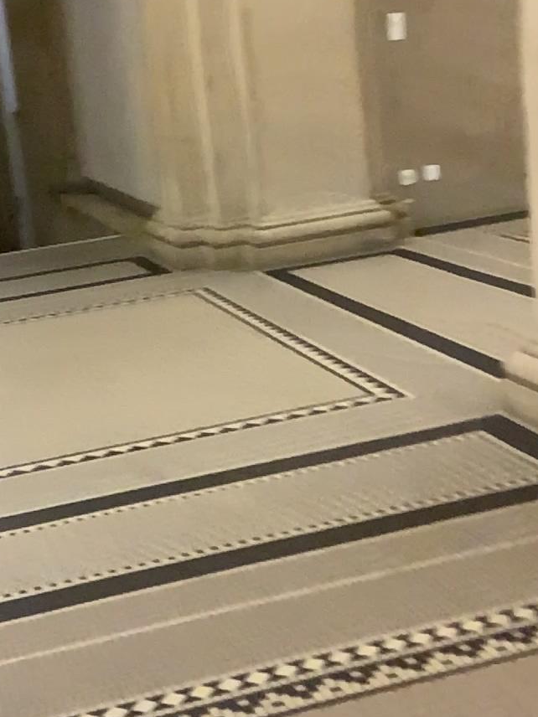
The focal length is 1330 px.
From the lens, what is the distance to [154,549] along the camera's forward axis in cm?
359

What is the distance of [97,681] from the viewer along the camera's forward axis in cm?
289

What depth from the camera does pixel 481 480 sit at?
12.5 ft

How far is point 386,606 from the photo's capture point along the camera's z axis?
3.13 metres

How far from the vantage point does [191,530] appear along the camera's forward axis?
12.1ft
